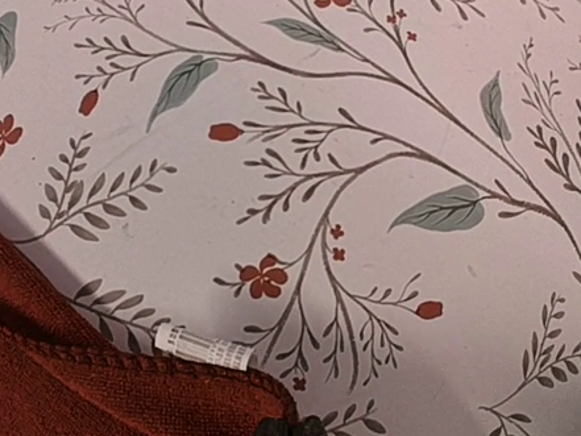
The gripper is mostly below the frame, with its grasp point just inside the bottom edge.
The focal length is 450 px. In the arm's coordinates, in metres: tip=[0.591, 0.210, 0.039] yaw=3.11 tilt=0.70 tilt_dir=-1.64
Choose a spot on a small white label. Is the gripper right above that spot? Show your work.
Small white label: pixel (174, 339)
Spot straight below the gripper: (286, 414)
Gap right in the picture ≈ -0.033 m
Gap up in the picture ≈ 0.021 m
Picture right, in the arm's axes = (cos(yaw), sin(yaw)) = (cos(3.11), sin(3.11)) = (-1.000, 0.032)
Picture up, in the arm's axes = (-sin(yaw), cos(yaw)) = (-0.032, -1.000)
Move = gap right × picture right + gap up × picture up = -0.033 × (-1.000, 0.032) + 0.021 × (-0.032, -1.000) = (0.032, -0.022) m
New position = tip + move = (0.591, 0.210) + (0.032, -0.022) = (0.623, 0.188) m
Length of the move = √(0.032² + (-0.022)²) = 0.039 m
Lined up (within 0.02 m)? 0.039 ≥ 0.02, so no
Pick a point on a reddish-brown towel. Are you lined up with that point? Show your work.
Reddish-brown towel: pixel (1, 414)
Spot straight below the gripper: (286, 414)
Gap right in the picture ≈ -0.091 m
Gap up in the picture ≈ -0.008 m
Picture right, in the arm's axes = (cos(yaw), sin(yaw)) = (cos(3.11), sin(3.11)) = (-1.000, 0.032)
Picture up, in the arm's axes = (-sin(yaw), cos(yaw)) = (-0.032, -1.000)
Move = gap right × picture right + gap up × picture up = -0.091 × (-1.000, 0.032) + (-0.008) × (-0.032, -1.000) = (0.091, 0.005) m
New position = tip + move = (0.591, 0.210) + (0.091, 0.005) = (0.682, 0.215) m
Length of the move = √(0.091² + 0.005²) = 0.091 m
Lined up (within 0.02 m)? 0.091 ≥ 0.02, so no
